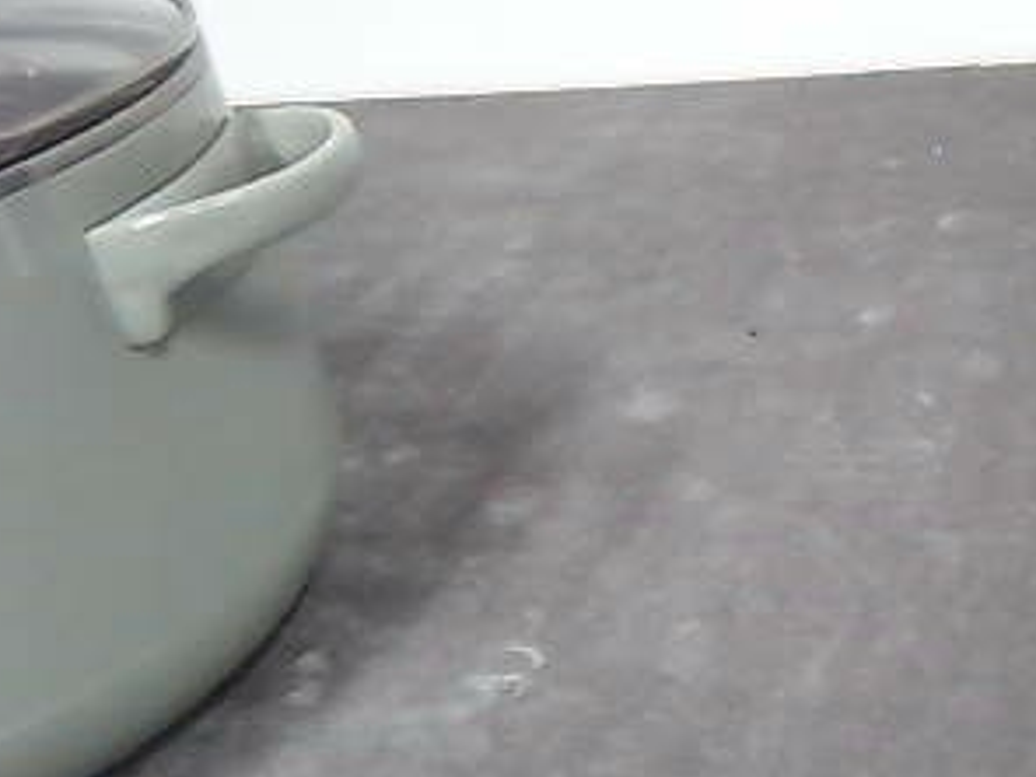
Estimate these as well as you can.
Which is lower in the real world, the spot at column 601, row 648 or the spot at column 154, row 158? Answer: spot at column 601, row 648
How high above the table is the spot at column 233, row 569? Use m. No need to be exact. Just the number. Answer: 0.04
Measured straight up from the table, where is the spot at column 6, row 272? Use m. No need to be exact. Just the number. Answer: 0.12
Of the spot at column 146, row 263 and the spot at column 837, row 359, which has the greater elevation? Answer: spot at column 146, row 263
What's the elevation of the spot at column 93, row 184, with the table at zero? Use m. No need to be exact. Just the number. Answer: 0.13
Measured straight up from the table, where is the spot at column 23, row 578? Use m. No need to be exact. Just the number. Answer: 0.07
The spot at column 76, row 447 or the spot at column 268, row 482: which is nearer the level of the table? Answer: spot at column 268, row 482
